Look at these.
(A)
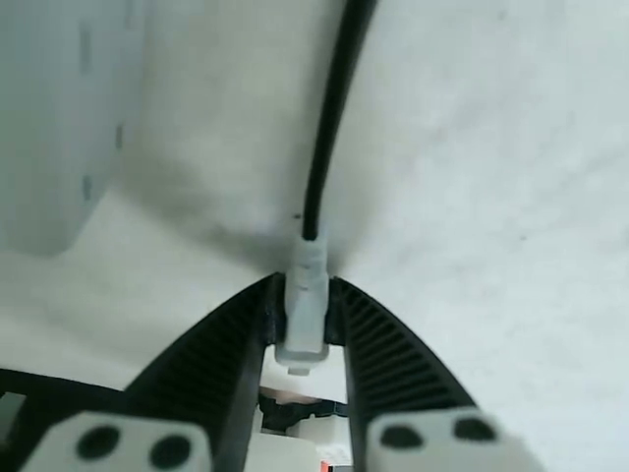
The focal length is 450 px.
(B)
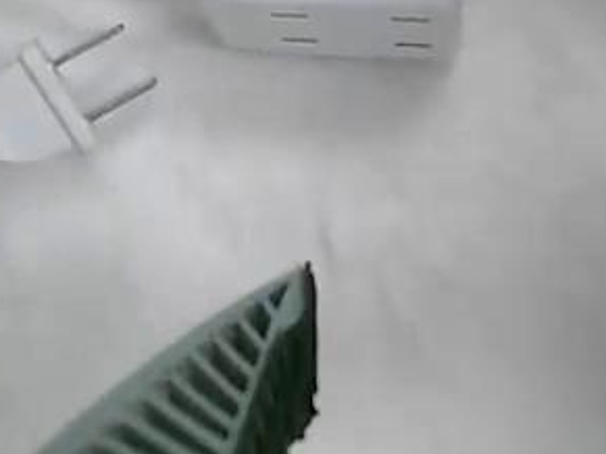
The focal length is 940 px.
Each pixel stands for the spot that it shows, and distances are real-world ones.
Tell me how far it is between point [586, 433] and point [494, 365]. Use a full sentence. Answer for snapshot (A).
Point [494, 365] lies at a distance from point [586, 433] of about 97 millimeters.

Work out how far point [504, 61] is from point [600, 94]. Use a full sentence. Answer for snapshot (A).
A string stretched from point [504, 61] to point [600, 94] would measure 17 millimeters.

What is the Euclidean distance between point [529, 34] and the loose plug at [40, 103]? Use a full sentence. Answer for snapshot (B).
The segment joining point [529, 34] and the loose plug at [40, 103] has a length of 90 millimeters.

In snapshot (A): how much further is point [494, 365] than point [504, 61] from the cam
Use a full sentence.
How much farther point [494, 365] is than point [504, 61] from the camera: 91 millimeters.

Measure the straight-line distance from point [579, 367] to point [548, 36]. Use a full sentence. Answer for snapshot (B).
Point [579, 367] and point [548, 36] are 60 millimeters apart.

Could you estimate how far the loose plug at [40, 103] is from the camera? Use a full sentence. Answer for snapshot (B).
The distance from the camera to the loose plug at [40, 103] is 172 millimeters.

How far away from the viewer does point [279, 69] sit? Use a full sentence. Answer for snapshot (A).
The depth of point [279, 69] is 75 millimeters.

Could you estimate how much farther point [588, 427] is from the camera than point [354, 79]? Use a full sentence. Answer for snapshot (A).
Along the depth axis, point [588, 427] lies beyond point [354, 79] by 129 millimeters.

